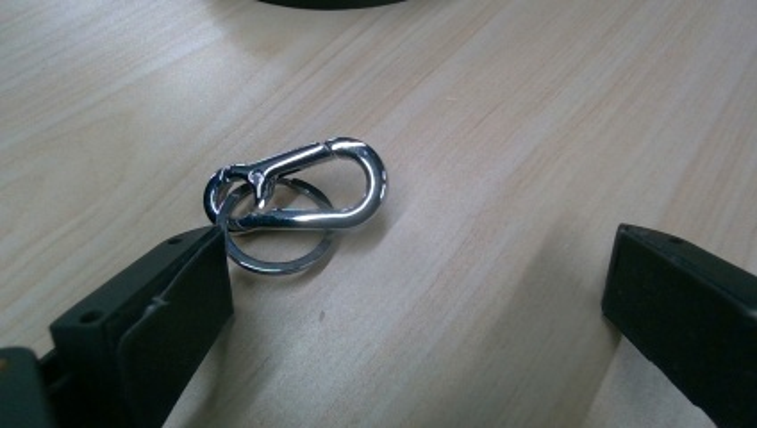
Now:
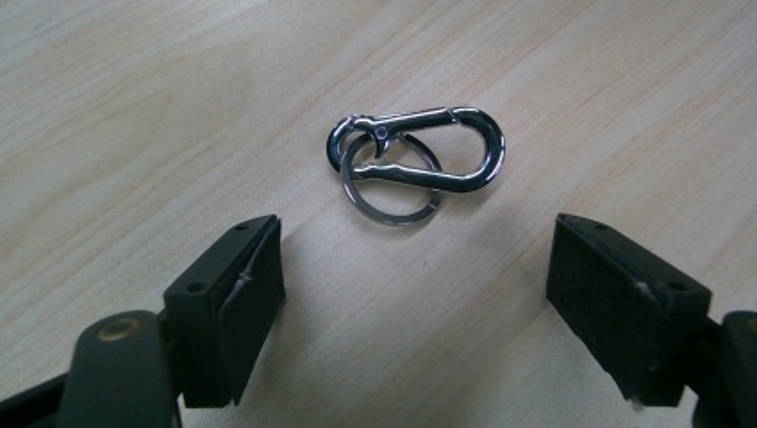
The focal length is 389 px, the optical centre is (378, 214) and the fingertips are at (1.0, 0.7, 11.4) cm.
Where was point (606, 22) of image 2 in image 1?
[491, 46]
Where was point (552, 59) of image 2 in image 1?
[442, 86]
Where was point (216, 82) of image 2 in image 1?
[94, 156]
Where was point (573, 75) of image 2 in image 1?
[466, 98]
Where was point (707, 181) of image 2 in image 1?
[617, 180]
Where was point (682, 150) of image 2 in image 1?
[586, 154]
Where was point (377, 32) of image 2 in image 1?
[264, 86]
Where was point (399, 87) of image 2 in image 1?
[287, 134]
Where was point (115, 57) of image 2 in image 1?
out of view
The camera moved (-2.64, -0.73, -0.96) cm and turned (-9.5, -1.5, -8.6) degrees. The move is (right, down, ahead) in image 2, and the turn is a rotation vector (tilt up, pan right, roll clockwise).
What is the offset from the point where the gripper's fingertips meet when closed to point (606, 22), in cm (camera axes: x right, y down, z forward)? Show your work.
In image 1: (491, 46)
Lens distortion: small
Corrected for the turn = (491, 46) rotated by (9.5, 1.5, 8.6) degrees = (544, -17)
Disparity in x = 544 - 606 = -62 px
Pixels from centre = 544 - 378 = 166 px
Depth = (focal length * move right - pixels from centre * move ahead) / disparity = (389 * (-2.64) - 166 * (-0.96)) / (-62) = (-1026.96 - (-159.36)) / (-62) = -867.6 / (-62) = 14.0 cm
Right of the camera = (x - centre x) * depth / focal length = (606 - 378) * 14.0 / 389 = 8.2 cm
Down from the camera = (y - centre y) * depth / focal length = (22 - 214) * 14.0 / 389 = -6.9 cm
Offset = (right, down, depth) - fingertips = (8.2, -6.9, 14.0) - (1.0, 0.7, 11.4) = (7.2, -7.6, 2.6) cm
If I closed now, would that point be between the fingertips? no
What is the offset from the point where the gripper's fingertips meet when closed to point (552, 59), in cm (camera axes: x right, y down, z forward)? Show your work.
In image 1: (442, 86)
Lens distortion: small
Corrected for the turn = (442, 86) rotated by (9.5, 1.5, 8.6) degrees = (482, 22)
Disparity in x = 482 - 552 = -70 px
Pixels from centre = 482 - 378 = 104 px
Depth = (focal length * move right - pixels from centre * move ahead) / disparity = (389 * (-2.64) - 104 * (-0.96)) / (-70) = (-1026.96 - (-99.84)) / (-70) = -927.12 / (-70) = 13.2 cm
Right of the camera = (x - centre x) * depth / focal length = (552 - 378) * 13.2 / 389 = 5.9 cm
Down from the camera = (y - centre y) * depth / focal length = (59 - 214) * 13.2 / 389 = -5.3 cm
Offset = (right, down, depth) - fingertips = (5.9, -5.3, 13.2) - (1.0, 0.7, 11.4) = (4.9, -6.0, 1.8) cm
If I closed now, would that point be between the fingertips? no
